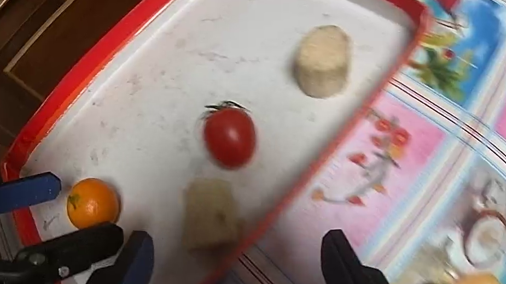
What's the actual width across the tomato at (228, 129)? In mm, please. 29 millimeters
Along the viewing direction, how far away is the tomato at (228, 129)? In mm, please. 181 millimeters
